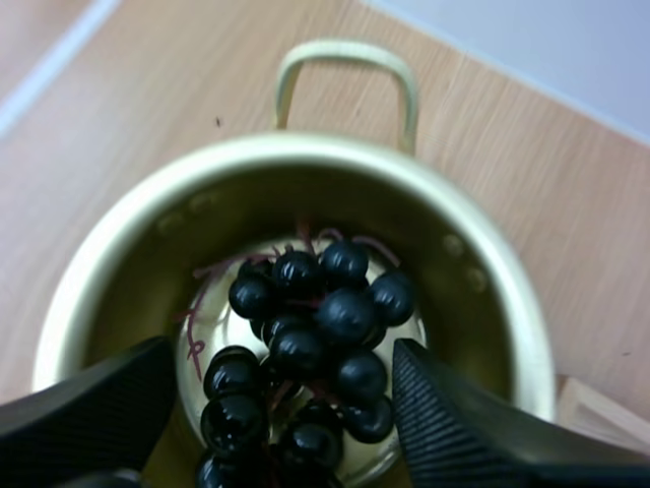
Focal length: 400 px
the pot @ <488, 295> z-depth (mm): 141
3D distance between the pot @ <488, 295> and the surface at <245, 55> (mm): 193
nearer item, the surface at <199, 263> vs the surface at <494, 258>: surface at <494, 258>
